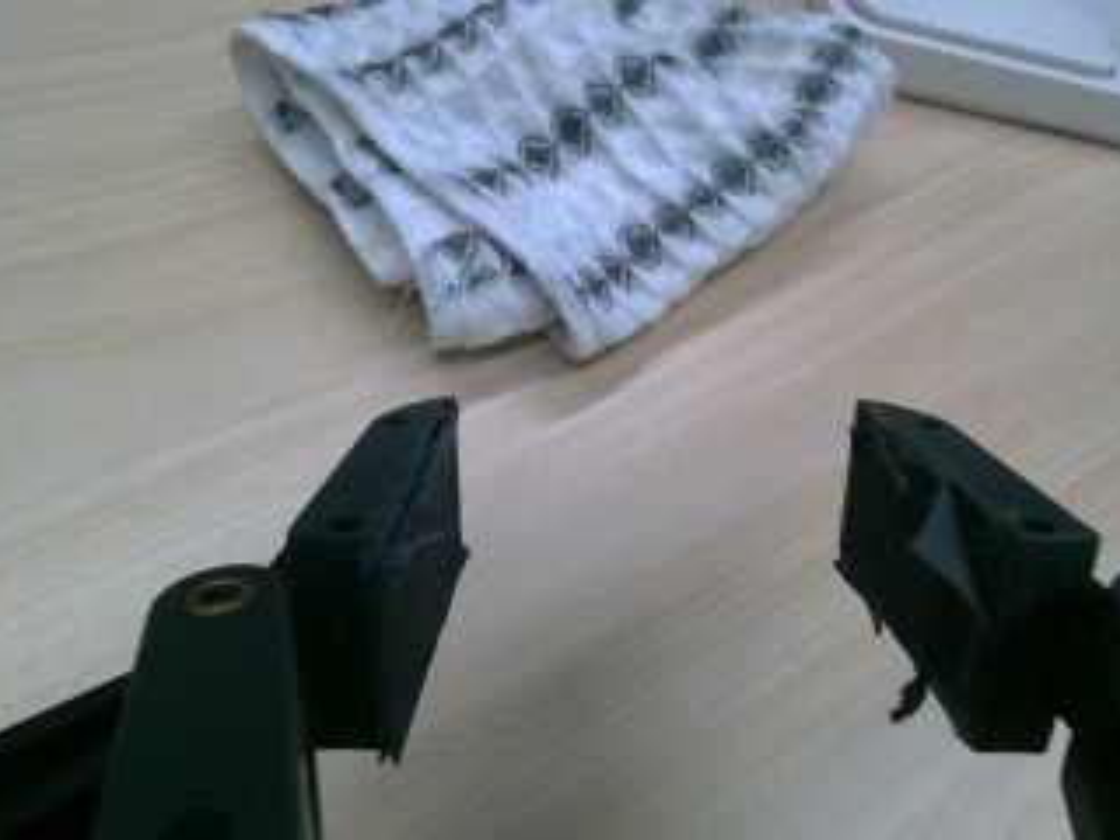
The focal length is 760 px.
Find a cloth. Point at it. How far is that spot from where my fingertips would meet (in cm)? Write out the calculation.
Where the fingertips would meet: pixel (656, 470), depth ~ 11.4 cm
Cloth: pixel (551, 148), depth ~ 17.3 cm
Forward = object depth - fingertip depth = 17.3 - 11.4 = 5.9 cm
Right of the fingertips ~ -1.9 cm
Down from the fingertips ~ -6.9 cm
Distance = sqrt(forward**2 + right**2 + down**2) = sqrt(5.9**2 + (-1.9)**2 + (-6.9)**2) = 9.3 cm
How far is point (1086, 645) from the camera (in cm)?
6.8
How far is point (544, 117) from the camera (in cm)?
17.6
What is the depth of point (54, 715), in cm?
6.2
